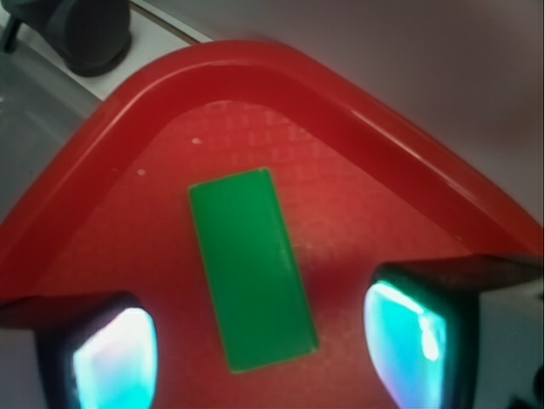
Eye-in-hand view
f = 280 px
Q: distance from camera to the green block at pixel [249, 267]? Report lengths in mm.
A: 88 millimetres
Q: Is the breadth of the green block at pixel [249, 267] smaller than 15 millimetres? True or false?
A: False
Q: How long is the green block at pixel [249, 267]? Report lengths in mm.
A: 59 millimetres
